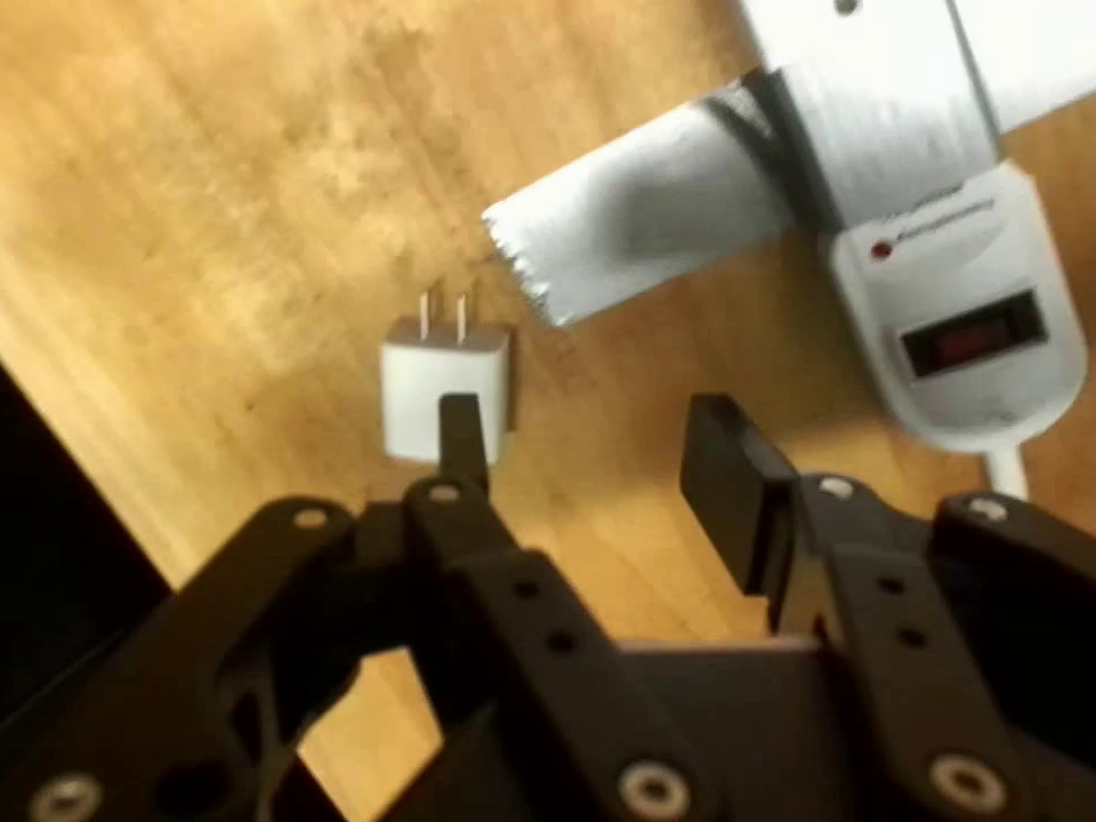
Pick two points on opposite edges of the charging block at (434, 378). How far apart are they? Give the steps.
Actual size ≈ 4.2 cm
Edge pixels: (381, 377), (508, 381)
Size in the image = √((508 - 381)² + (381 - 377)²) = 127 px
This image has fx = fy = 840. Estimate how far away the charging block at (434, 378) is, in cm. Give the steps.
Depth = focal length · actual size / size in the image = 840 · 4.2 / 127 = 27.8 cm
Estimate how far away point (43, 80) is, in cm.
29.1
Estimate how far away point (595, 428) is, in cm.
30.1
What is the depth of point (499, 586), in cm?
9.5
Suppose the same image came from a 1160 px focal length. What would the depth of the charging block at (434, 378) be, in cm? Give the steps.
Depth = focal length · actual size / size in the image = 1160 · 4.2 / 127 = 38.4 cm
